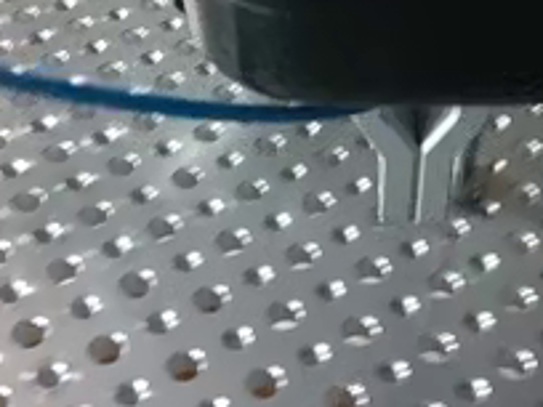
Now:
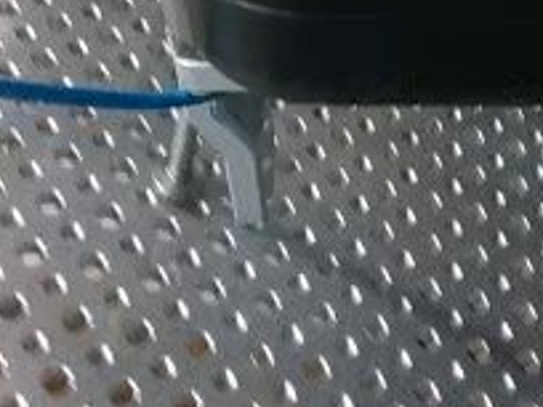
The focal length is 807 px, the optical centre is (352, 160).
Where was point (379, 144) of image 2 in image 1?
out of view
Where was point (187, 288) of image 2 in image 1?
[485, 302]
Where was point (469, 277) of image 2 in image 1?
out of view
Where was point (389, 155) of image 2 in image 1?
out of view
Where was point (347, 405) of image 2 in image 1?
out of view
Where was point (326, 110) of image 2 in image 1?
out of view
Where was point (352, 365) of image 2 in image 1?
out of view
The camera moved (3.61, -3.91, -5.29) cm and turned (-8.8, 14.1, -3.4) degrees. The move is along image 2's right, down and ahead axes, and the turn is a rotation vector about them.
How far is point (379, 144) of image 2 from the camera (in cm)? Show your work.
In image 1: out of view, so can't triangulate
Estimated depth ≈ 33.6 cm
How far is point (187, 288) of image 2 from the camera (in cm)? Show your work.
In image 1: (485, 302)
Lens distortion: small
With the camera's turn undone = (485, 302) rotated by (8.8, -14.1, 3.4) degrees = (280, 177)
Disparity in y = 177 - 288 = -111 px
Pixels from centre = 177 - 160 = 17 px
Depth = (focal length · move down - pixels from centre · move ahead) / disparity = (807 · (-3.91) - 17 · (-5.29)) / (-111) = (-3155.37 - (-89.93)) / (-111) = -3065.44 / (-111) = 27.6 cm
